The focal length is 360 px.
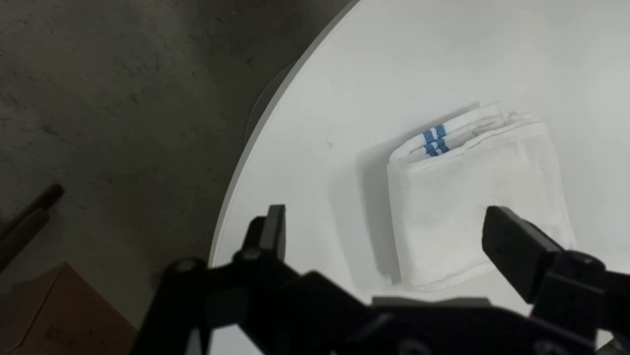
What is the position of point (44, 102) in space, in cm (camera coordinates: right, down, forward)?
(-66.0, -18.5, 88.1)

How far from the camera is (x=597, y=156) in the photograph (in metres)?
0.47

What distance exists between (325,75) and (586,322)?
267mm

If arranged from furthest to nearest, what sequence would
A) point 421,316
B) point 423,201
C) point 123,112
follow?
point 123,112 → point 423,201 → point 421,316

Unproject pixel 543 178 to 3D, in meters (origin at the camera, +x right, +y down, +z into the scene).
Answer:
(0.220, 0.000, 0.349)

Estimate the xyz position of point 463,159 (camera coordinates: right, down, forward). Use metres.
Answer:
(0.133, -0.017, 0.323)

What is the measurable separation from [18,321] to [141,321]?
0.37 m

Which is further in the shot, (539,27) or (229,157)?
(229,157)

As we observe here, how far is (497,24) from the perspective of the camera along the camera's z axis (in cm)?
35.0

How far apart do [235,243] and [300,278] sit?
10.11 inches

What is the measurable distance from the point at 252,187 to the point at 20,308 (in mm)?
922

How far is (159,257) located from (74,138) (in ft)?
1.34

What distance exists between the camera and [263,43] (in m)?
0.99

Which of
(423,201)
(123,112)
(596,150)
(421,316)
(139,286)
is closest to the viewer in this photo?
(421,316)

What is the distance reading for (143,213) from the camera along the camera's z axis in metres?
1.05

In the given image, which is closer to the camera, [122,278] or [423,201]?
[423,201]

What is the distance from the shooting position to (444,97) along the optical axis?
0.36 m

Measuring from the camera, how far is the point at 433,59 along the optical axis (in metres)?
0.34

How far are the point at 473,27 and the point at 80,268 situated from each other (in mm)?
1153

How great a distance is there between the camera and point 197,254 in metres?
1.14

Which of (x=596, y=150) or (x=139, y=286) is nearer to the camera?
(x=596, y=150)

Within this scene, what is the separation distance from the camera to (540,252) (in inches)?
4.98

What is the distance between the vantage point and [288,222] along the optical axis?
0.35 metres
